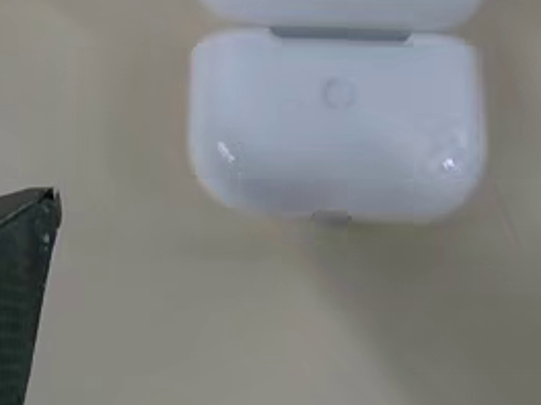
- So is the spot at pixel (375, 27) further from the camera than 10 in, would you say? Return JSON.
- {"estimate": false}
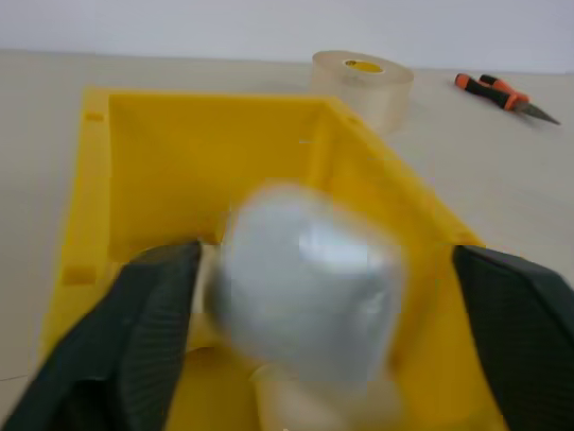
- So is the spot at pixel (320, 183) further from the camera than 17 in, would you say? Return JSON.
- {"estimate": false}
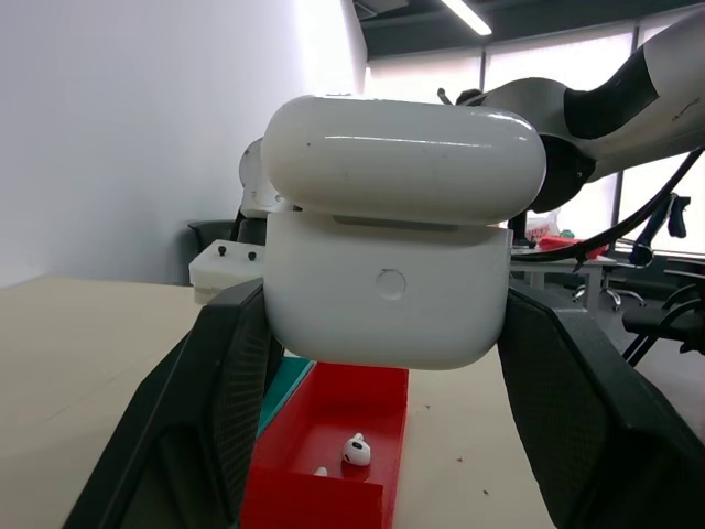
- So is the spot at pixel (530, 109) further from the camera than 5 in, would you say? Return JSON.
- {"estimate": true}
